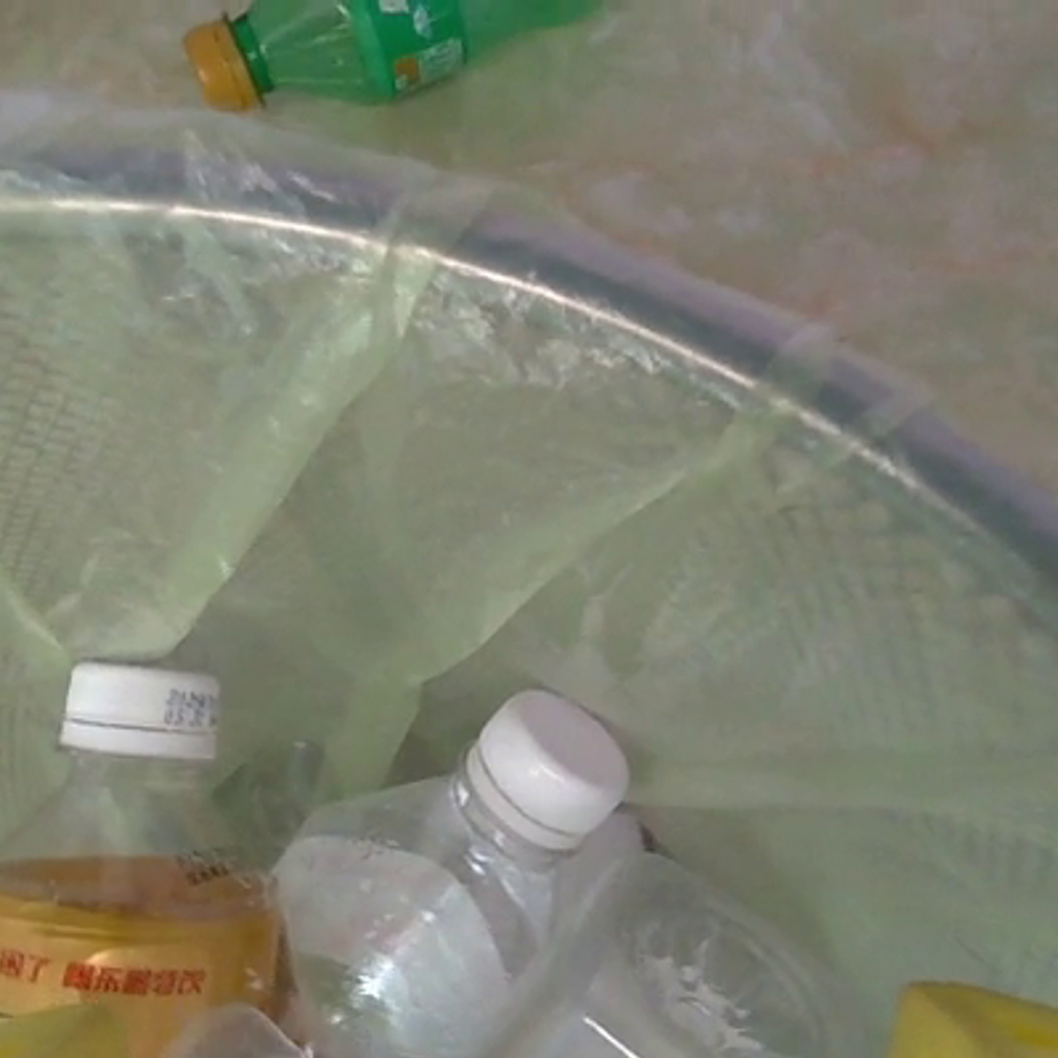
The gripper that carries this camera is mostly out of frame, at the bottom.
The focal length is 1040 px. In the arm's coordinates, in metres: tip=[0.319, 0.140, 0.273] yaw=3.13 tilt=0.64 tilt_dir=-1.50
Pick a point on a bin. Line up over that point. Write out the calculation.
Bin: at (825, 372)
Going straight down, the gripper lands at: (551, 902)
Offset right in the picture: about 0.029 m
Offset up in the picture: about 0.057 m
Picture right, in the arm's axes = (cos(yaw), sin(yaw)) = (cos(3.13), sin(3.13)) = (-1.000, 0.012)
Picture up, in the arm's axes = (-sin(yaw), cos(yaw)) = (-0.012, -1.000)
Move = offset right * picture right + offset up * picture up = 0.029 * (-1.000, 0.012) + 0.057 * (-0.012, -1.000) = (-0.030, -0.057) m
Goal = tip + move = (0.319, 0.140) + (-0.030, -0.057) = (0.289, 0.083) m
Length of the move = sqrt((-0.030)^2 + (-0.057)^2) = 0.064 m
Lined up to begin with (within 0.02 m)? 0.064 >= 0.02, so no
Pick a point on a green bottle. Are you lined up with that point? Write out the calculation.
Green bottle: at (361, 46)
Going straight down, the gripper lands at: (551, 902)
Offset right in the picture: about -0.056 m
Offset up in the picture: about 0.293 m
Picture right, in the arm's axes = (cos(yaw), sin(yaw)) = (cos(3.13), sin(3.13)) = (-1.000, 0.012)
Picture up, in the arm's axes = (-sin(yaw), cos(yaw)) = (-0.012, -1.000)
Move = offset right * picture right + offset up * picture up = -0.056 * (-1.000, 0.012) + 0.293 * (-0.012, -1.000) = (0.052, -0.294) m
Goal = tip + move = (0.319, 0.140) + (0.052, -0.294) = (0.371, -0.154) m
Length of the move = sqrt(0.052^2 + (-0.294)^2) = 0.299 m
Lined up (within 0.02 m)? 0.299 >= 0.02, so no
